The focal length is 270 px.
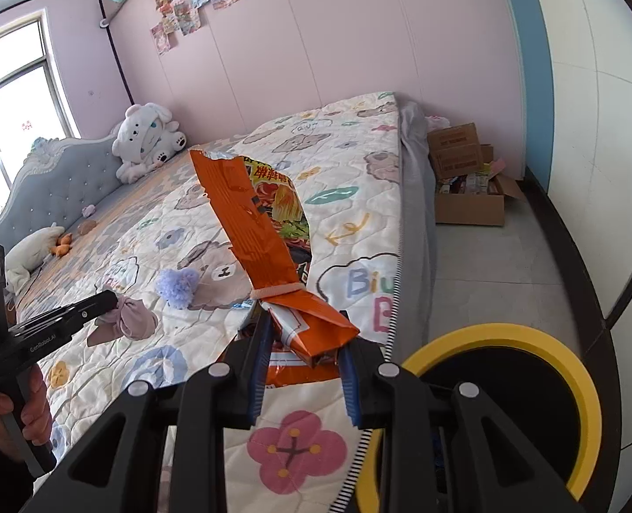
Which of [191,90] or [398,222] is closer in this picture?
[398,222]

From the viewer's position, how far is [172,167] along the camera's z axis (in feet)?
5.169

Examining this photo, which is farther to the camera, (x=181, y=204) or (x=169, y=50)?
(x=169, y=50)

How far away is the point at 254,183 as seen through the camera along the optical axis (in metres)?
0.134

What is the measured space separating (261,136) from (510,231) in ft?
4.540

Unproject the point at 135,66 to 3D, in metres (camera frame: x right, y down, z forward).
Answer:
(-1.615, -1.713, 1.567)

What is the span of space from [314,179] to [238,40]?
1472 mm

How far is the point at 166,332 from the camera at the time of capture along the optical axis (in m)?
0.344

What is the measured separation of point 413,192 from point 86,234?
5.123ft

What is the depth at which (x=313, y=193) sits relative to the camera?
555 mm

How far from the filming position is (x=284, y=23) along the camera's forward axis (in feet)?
3.756

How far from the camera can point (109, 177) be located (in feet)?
5.478

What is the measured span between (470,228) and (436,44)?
0.990 m

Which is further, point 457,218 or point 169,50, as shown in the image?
point 169,50

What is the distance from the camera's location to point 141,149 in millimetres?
1722

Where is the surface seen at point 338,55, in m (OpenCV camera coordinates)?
(0.142, -1.128, 1.215)

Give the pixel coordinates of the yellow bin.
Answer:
(585, 400)

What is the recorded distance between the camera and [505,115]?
1070mm
